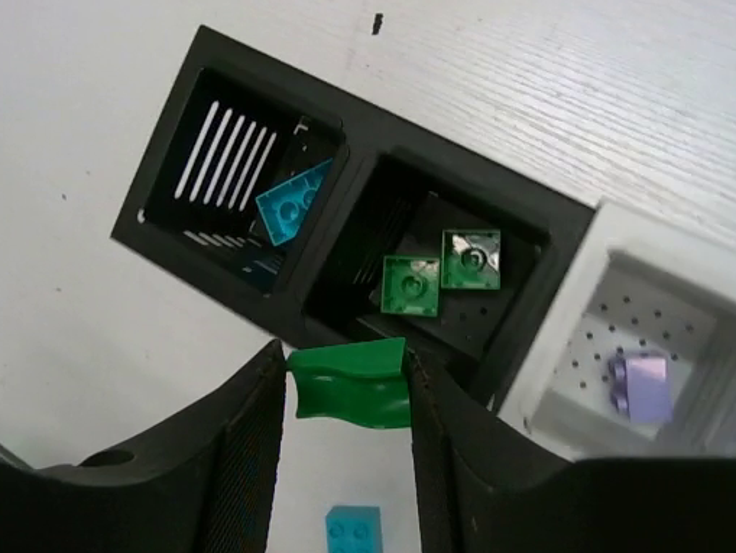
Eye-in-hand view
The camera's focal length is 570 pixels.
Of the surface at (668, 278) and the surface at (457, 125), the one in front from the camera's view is the surface at (668, 278).
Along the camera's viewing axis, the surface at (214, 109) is 27.4 cm out.
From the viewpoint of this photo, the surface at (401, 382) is 14.5 cm away.
